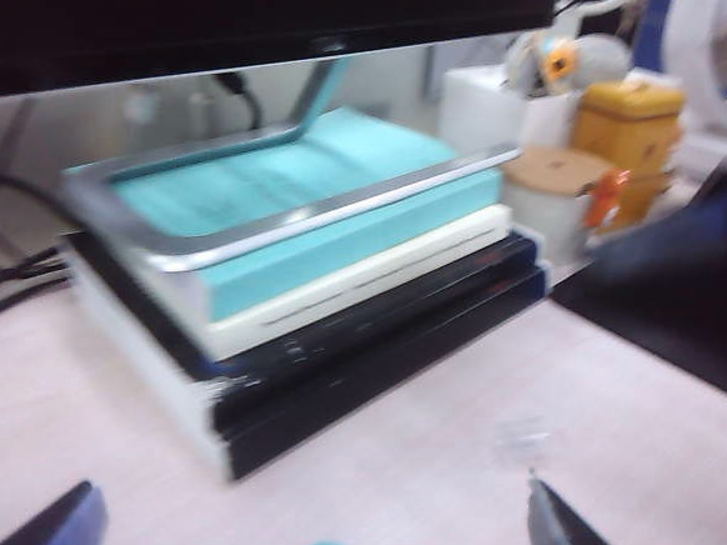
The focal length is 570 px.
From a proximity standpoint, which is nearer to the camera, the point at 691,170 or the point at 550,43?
the point at 550,43

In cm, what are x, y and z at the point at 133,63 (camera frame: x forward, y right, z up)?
(26.9, -10.9, 9.9)

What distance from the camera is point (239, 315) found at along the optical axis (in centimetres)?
29.9

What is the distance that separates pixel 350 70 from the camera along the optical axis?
56.7 cm

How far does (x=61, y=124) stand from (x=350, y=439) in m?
0.277

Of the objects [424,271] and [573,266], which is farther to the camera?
[573,266]

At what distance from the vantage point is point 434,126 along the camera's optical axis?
62.4 centimetres

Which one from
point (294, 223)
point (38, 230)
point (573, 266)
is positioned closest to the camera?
point (294, 223)

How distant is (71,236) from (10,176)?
0.053 meters

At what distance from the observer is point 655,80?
0.539 metres

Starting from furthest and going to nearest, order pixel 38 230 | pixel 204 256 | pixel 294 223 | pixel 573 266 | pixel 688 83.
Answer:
pixel 688 83
pixel 573 266
pixel 38 230
pixel 294 223
pixel 204 256

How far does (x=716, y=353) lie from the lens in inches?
15.70

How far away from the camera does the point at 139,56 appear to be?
26.9 centimetres

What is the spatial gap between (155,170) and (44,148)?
0.076m

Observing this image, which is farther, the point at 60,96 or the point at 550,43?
the point at 550,43

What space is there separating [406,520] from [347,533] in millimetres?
30

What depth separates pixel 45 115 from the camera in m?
0.369

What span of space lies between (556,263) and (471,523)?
0.885 feet

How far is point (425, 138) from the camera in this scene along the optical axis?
0.462 meters

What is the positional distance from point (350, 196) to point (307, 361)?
10.8cm

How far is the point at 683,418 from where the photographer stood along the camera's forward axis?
35.0 centimetres

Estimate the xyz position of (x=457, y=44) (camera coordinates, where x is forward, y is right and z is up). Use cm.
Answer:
(58.4, 9.7, 23.5)

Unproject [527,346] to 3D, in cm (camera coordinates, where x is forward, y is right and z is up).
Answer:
(39.9, 11.6, -5.2)
